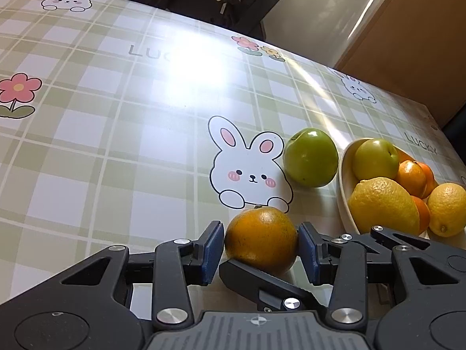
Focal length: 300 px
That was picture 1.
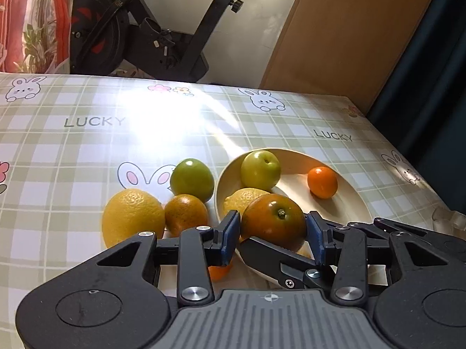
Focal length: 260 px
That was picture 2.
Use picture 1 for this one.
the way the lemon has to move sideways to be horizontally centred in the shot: left.
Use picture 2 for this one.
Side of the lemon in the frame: left.
